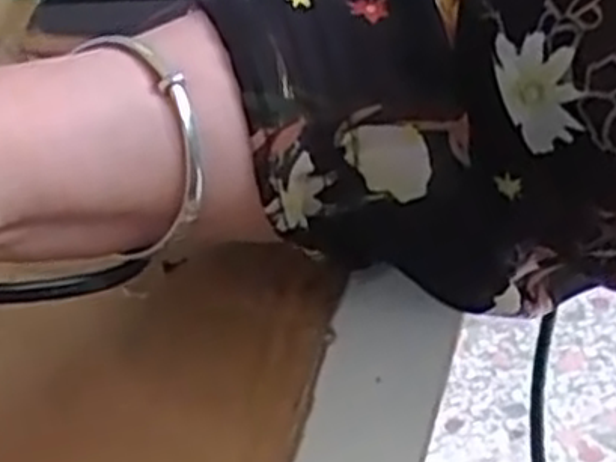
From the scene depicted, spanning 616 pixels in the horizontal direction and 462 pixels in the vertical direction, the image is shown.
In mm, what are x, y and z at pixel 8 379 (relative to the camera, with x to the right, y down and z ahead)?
(-87, 44, 296)

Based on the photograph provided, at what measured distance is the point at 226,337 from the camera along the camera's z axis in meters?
0.318

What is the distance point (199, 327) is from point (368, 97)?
0.287ft

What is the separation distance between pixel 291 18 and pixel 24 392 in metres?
0.133

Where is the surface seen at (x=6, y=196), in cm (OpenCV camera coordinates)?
(-7.2, -0.8, 24.1)

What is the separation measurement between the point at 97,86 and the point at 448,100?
102 mm

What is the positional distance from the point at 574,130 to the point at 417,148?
0.140 feet

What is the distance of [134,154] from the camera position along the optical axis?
0.264m

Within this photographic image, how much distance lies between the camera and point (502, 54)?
1.002ft

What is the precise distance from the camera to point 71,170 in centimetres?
25.3

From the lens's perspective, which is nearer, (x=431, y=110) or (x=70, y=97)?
(x=70, y=97)

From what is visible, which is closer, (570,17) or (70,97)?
(70,97)

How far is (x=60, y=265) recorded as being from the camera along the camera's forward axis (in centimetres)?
28.2

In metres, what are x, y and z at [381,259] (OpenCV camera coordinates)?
(0.023, 0.009, 0.340)

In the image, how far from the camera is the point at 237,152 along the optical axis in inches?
11.30

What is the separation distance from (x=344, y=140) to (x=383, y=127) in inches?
0.46

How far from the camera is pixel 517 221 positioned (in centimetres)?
32.6

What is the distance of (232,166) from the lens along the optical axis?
0.949ft

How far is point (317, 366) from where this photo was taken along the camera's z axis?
314 mm

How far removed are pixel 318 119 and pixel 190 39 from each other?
0.138 ft
